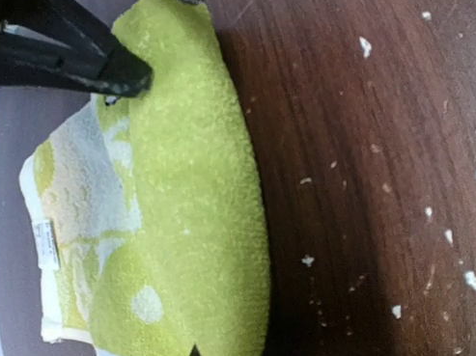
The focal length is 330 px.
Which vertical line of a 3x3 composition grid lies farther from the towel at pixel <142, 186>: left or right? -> right
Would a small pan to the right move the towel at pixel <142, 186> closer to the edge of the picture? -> yes
